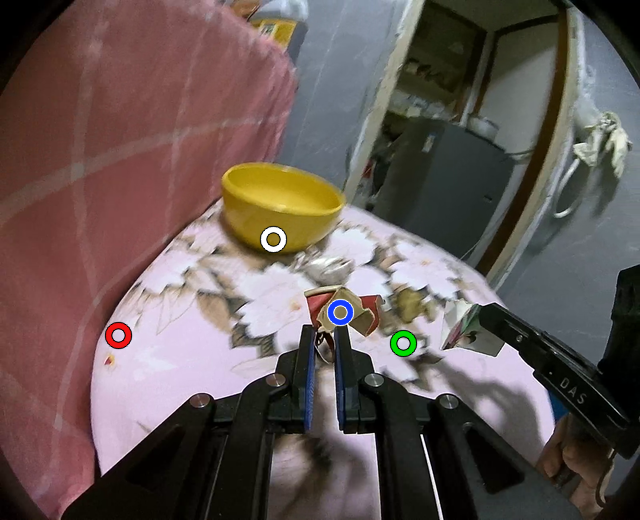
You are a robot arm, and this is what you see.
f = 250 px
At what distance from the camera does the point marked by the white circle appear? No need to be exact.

0.23 m.

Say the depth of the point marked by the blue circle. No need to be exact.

0.12 m.

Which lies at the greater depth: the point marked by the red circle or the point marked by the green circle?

The point marked by the green circle.

